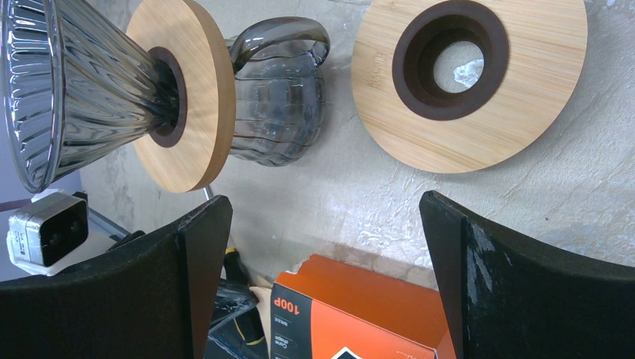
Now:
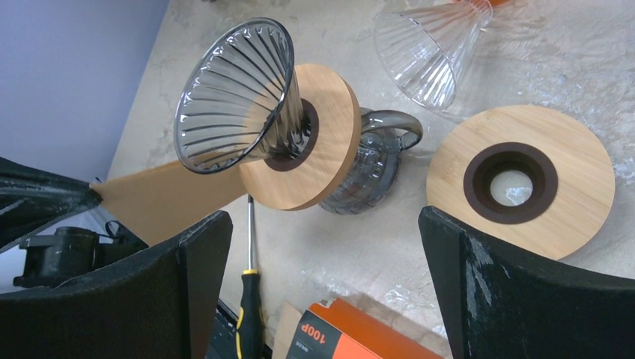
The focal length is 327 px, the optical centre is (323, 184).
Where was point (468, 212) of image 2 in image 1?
[410, 117]
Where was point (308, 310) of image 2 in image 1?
[275, 283]
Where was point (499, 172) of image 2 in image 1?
[440, 51]
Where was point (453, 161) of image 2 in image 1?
[375, 58]
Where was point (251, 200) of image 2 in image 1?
hidden
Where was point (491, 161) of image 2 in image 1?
[421, 40]
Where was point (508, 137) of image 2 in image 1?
[431, 0]
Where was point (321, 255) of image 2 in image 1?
[284, 214]
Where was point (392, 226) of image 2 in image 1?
[341, 161]
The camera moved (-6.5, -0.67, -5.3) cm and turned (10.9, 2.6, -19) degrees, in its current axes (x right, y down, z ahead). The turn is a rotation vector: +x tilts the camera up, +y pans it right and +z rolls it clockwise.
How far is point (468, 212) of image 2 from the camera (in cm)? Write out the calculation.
Match in image 1: (410, 117)
Lens distortion: small
With the camera's turn undone = (410, 117) rotated by (-10.9, -2.6, 19) degrees = (400, 208)
Shift in x = 400 - 468 = -68 px
Pixels from centre = 400 - 323 = 77 px
Depth = (focal length × move right - pixels from centre × move ahead) / shift = (327 × (-6.5) - 77 × (-5.3)) / (-68) = (-2125.5 - (-408.1)) / (-68) = -1717.4 / (-68) = 25.3 cm
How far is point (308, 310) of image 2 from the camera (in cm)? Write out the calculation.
Match in image 1: (275, 283)
Lens distortion: small
With the camera's turn undone = (275, 283) rotated by (-10.9, -2.6, 19) degrees = (213, 330)
Shift in x = 213 - 308 = -95 px
Pixels from centre = 213 - 323 = -110 px
Depth = (focal length × move right - pixels from centre × move ahead) / shift = (327 × (-6.5) - (-110) × (-5.3)) / (-95) = (-2125.5 - 583) / (-95) = -2708.5 / (-95) = 28.5 cm
